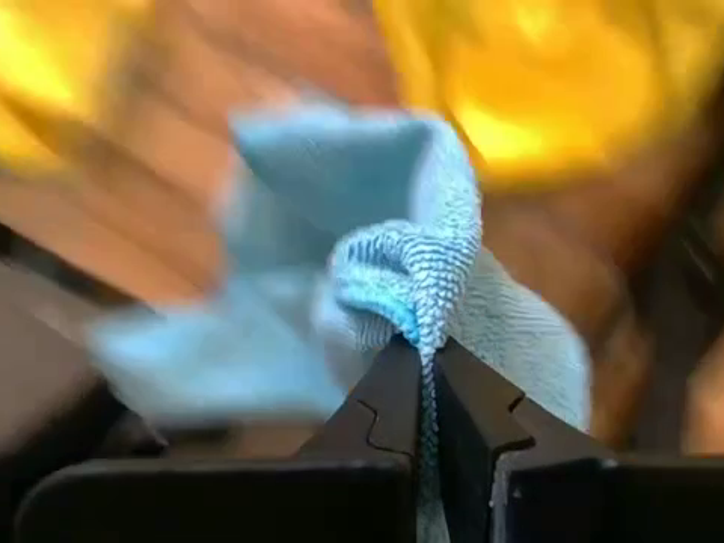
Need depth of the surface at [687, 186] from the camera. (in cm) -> 28 centimetres
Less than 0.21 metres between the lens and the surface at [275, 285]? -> no
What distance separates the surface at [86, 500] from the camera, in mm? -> 36 millimetres
